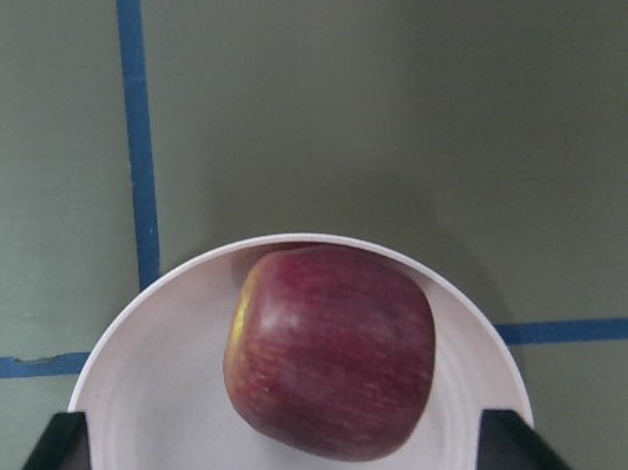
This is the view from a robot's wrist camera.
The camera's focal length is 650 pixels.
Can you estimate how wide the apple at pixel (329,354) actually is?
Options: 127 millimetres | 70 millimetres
70 millimetres
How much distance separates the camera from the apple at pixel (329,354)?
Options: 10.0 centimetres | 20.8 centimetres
20.8 centimetres
